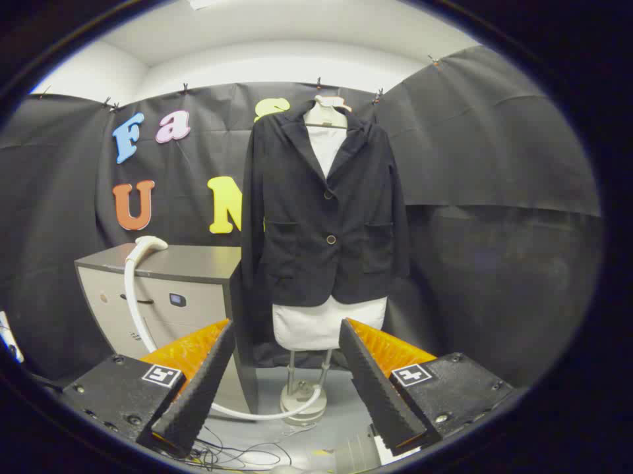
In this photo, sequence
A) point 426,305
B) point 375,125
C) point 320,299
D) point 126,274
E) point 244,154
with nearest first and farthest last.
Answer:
1. point 126,274
2. point 320,299
3. point 375,125
4. point 426,305
5. point 244,154

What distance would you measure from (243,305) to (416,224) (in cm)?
77.0

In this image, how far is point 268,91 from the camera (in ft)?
2.98

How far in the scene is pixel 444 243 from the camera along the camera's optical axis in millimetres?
707

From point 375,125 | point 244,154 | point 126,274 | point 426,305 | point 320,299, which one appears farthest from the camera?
point 244,154

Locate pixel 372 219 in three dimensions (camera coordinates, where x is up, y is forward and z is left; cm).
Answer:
(5.7, 59.1, -16.1)

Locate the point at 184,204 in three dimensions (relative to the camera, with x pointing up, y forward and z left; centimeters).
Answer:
(19.4, 90.9, 65.3)

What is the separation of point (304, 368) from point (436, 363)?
122.1cm

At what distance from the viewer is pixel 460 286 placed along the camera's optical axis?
0.63m

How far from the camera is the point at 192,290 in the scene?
1.355ft

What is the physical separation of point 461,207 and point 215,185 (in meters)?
1.07

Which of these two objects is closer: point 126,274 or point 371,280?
point 126,274

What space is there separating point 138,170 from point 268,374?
1.48 m

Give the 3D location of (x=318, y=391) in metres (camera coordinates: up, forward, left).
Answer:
(-0.810, 0.721, -0.042)

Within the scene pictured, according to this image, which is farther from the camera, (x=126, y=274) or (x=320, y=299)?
(x=320, y=299)

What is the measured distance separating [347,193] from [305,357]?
1042mm

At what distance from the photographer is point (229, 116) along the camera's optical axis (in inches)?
35.05

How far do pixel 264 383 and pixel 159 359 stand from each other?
1092mm

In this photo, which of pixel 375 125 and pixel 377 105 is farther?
pixel 377 105

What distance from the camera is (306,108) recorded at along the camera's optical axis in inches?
22.02

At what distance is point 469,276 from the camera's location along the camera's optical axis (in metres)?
0.59

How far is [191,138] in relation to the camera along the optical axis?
0.86 metres

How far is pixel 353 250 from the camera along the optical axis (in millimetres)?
586
